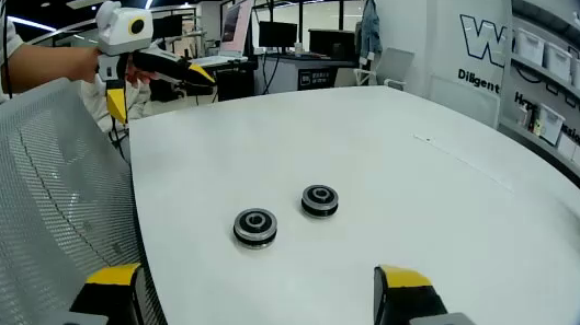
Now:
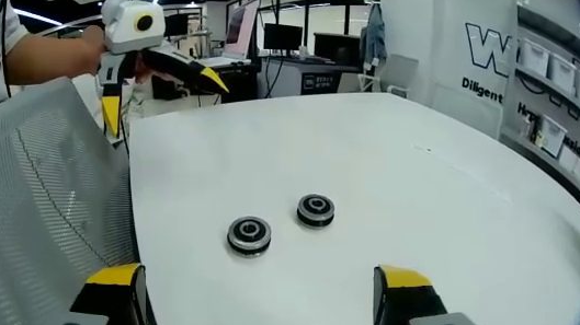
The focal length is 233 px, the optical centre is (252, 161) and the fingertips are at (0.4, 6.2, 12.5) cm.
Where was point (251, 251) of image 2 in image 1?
[258, 242]
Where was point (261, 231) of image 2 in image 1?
[267, 222]
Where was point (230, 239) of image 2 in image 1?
[236, 230]
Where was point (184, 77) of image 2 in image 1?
[179, 76]
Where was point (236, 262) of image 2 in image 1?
[242, 253]
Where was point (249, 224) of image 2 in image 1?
[255, 216]
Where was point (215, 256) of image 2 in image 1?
[221, 248]
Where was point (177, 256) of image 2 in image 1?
[183, 250]
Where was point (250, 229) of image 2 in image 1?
[256, 220]
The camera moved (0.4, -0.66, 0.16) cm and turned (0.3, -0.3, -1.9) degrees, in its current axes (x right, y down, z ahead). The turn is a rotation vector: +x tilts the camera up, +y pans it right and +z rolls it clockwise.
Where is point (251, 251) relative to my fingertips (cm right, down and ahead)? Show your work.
In image 1: (258, 242)
Lens distortion: small
Corrected for the turn = (258, 242) rotated by (-0.3, 0.3, 1.9) degrees = (257, 244)
Shift in y = 244 - 251 = -7 px, too small to triangulate
Estimated depth ~ 20.4 cm
Right of the camera ~ -0.1 cm
Down from the camera ~ 8.4 cm
From the fingertips = (right, down, depth) - fingertips = (-0.1, 8.4, 20.4) - (0.4, 6.2, 12.5) = (-0.5, 2.2, 7.9) cm
Would closing now pinch that exact spot? no
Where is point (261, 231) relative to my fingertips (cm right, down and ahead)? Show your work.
In image 1: (267, 222)
Lens distortion: small
Corrected for the turn = (267, 222) rotated by (-0.3, 0.3, 1.9) degrees = (266, 224)
Shift in y = 224 - 231 = -7 px, too small to triangulate
Estimated depth ~ 21.7 cm
Right of the camera ~ 0.9 cm
Down from the camera ~ 6.8 cm
From the fingertips = (right, down, depth) - fingertips = (0.9, 6.8, 21.7) - (0.4, 6.2, 12.5) = (0.5, 0.6, 9.2) cm
Would closing now pinch that exact spot? no
